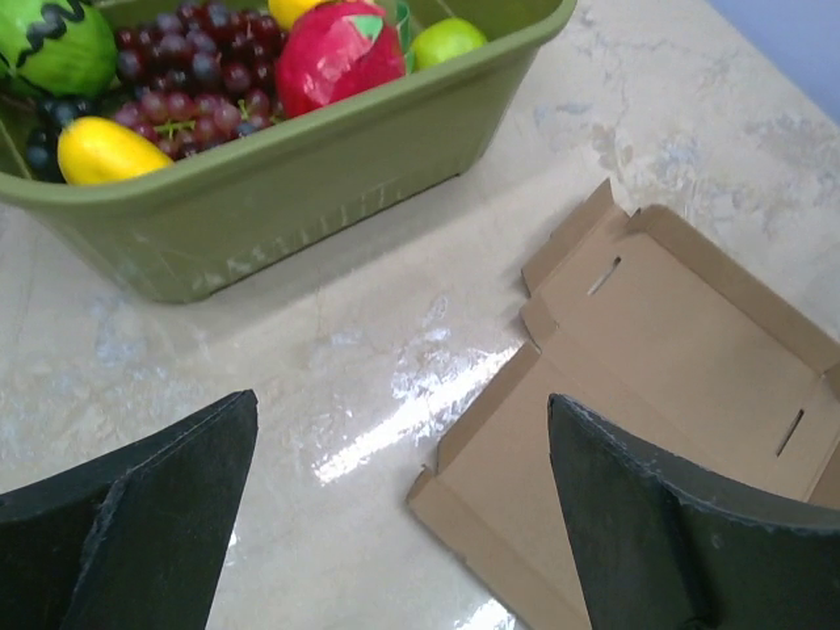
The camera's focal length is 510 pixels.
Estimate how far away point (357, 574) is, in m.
0.328
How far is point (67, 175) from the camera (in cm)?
27.6
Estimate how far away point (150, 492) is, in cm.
9.0
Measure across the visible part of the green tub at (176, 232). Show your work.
Physical size ≈ 30.3 cm
Edges: (37, 217), (511, 98)
Apparent size = √((511 − 37)² + (217 − 98)²) = 489 px
